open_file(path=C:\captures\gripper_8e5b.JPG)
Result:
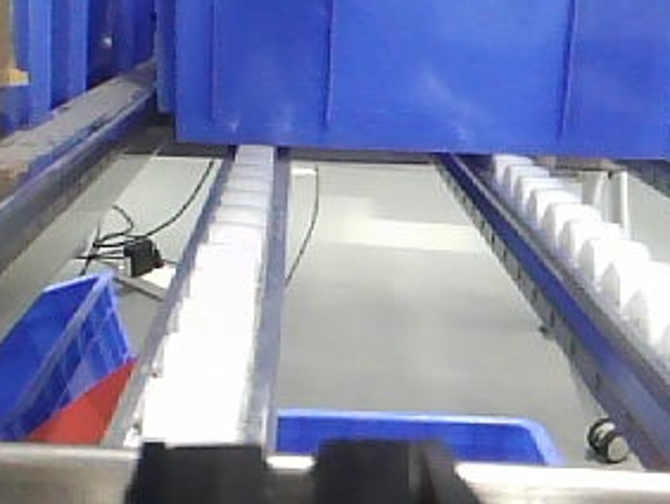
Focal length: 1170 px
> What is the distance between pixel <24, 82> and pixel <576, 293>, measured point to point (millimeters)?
294
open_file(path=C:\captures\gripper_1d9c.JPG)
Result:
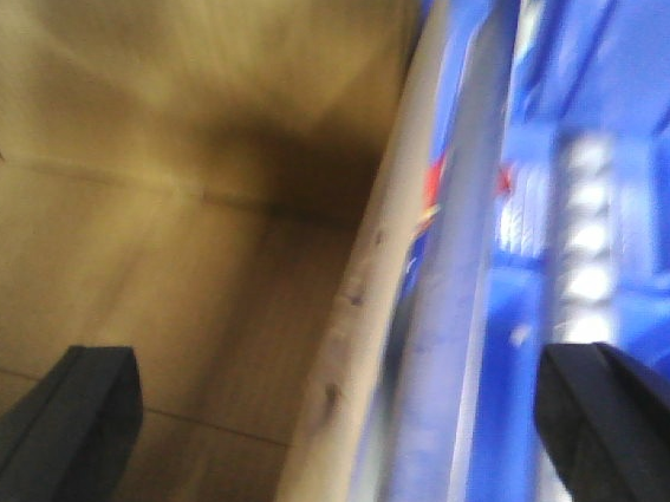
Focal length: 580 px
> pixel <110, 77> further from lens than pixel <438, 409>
Yes.
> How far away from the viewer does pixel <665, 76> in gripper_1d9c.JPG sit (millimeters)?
385
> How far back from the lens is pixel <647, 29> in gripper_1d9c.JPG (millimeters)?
347
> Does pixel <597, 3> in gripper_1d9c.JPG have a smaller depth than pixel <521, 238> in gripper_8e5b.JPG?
Yes.
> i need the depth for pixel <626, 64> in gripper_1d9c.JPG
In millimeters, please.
379
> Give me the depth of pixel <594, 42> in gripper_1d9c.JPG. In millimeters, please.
367
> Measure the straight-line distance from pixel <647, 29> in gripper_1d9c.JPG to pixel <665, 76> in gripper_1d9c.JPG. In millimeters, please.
53
